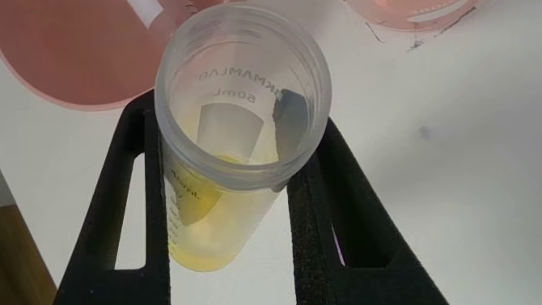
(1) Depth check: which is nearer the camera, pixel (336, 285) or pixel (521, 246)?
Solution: Pixel (336, 285) is nearer.
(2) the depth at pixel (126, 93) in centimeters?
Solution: Approximately 26.8 cm.
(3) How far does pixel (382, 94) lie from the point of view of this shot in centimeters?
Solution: Maybe 27.7 cm.
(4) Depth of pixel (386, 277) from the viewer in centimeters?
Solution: Looks like 8.1 cm.
